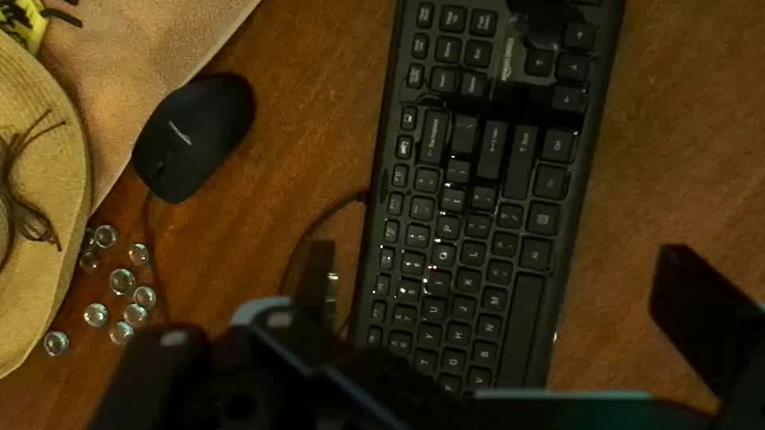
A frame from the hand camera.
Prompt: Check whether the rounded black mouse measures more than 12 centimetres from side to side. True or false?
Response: False.

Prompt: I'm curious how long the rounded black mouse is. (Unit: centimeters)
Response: 10.7 centimetres.

